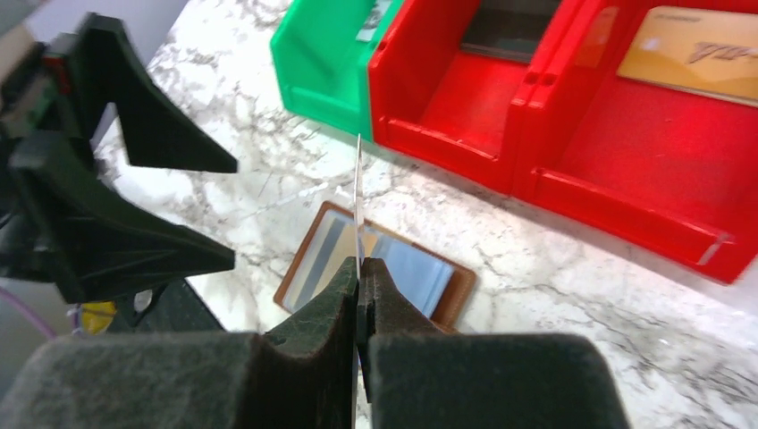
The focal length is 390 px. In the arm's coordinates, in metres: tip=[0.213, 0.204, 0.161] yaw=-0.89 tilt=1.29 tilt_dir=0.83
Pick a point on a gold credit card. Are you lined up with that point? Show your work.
Gold credit card: at (693, 49)
Going straight down, the gripper lands at: (469, 310)
Gap right in the image ≈ 0.165 m
Gap up in the image ≈ 0.148 m
Image right, in the arm's axes = (cos(yaw), sin(yaw)) = (cos(-0.89), sin(-0.89)) = (0.629, -0.777)
Image up, in the arm's axes = (-sin(yaw), cos(yaw)) = (0.777, 0.629)
Move = gap right × image right + gap up × image up = 0.165 × (0.629, -0.777) + 0.148 × (0.777, 0.629) = (0.219, -0.035) m
Goal = tip + move = (0.213, 0.204) + (0.219, -0.035) = (0.432, 0.169) m
Length of the move = √(0.219² + (-0.035)²) = 0.222 m
Lined up (within 0.02 m)? 0.222 ≥ 0.02, so no
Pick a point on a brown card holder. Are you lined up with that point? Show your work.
Brown card holder: at (459, 288)
Going straight down, the gripper lands at: (469, 310)
Gap right in the image ≈ -0.002 m
Gap up in the image ≈ 0.013 m
Image right, in the arm's axes = (cos(yaw), sin(yaw)) = (cos(-0.89), sin(-0.89)) = (0.629, -0.777)
Image up, in the arm's axes = (-sin(yaw), cos(yaw)) = (0.777, 0.629)
Move = gap right × image right + gap up × image up = -0.002 × (0.629, -0.777) + 0.013 × (0.777, 0.629) = (0.009, 0.010) m
Goal = tip + move = (0.213, 0.204) + (0.009, 0.010) = (0.222, 0.214) m
Length of the move = √(0.009² + 0.010²) = 0.013 m
Lined up (within 0.02 m)? 0.013 < 0.02, so yes
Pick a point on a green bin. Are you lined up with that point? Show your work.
Green bin: at (322, 57)
Going straight down, the gripper lands at: (469, 310)
Gap right in the image ≈ -0.111 m
Gap up in the image ≈ 0.247 m
Image right, in the arm's axes = (cos(yaw), sin(yaw)) = (cos(-0.89), sin(-0.89)) = (0.629, -0.777)
Image up, in the arm's axes = (-sin(yaw), cos(yaw)) = (0.777, 0.629)
Move = gap right × image right + gap up × image up = -0.111 × (0.629, -0.777) + 0.247 × (0.777, 0.629) = (0.122, 0.242) m
Goal = tip + move = (0.213, 0.204) + (0.122, 0.242) = (0.335, 0.446) m
Length of the move = √(0.122² + 0.242²) = 0.271 m
Lined up (within 0.02 m)? 0.271 ≥ 0.02, so no
